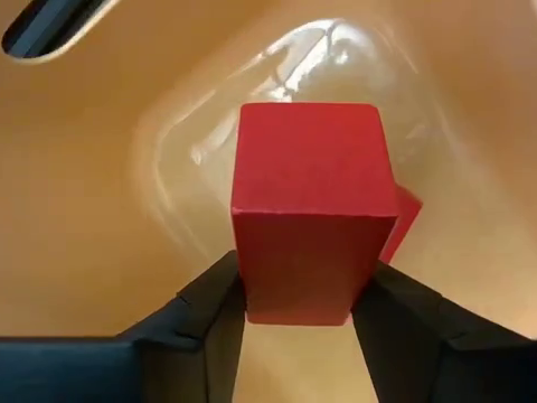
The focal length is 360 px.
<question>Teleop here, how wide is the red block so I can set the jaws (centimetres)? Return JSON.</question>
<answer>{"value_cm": 3.0}</answer>
